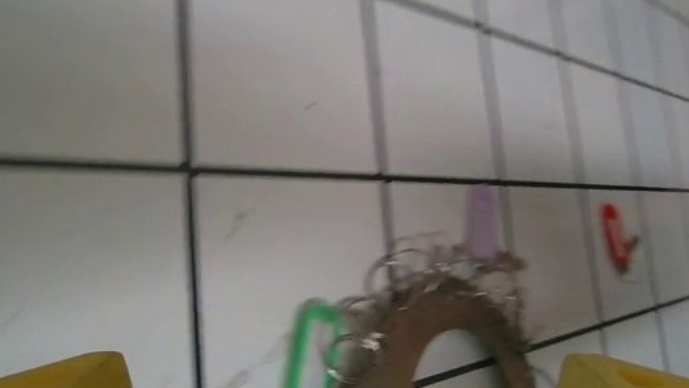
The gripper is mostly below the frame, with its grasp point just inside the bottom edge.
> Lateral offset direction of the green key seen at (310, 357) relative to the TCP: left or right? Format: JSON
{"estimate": "left"}
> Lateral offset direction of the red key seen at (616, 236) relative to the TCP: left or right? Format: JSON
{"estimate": "right"}
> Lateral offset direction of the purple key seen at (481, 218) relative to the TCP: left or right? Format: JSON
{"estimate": "right"}
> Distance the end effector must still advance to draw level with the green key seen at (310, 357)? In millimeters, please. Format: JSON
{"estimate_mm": 92}
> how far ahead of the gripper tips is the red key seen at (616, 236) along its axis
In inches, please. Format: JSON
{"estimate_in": 10.7}
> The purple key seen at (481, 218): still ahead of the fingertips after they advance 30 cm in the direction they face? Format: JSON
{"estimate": false}
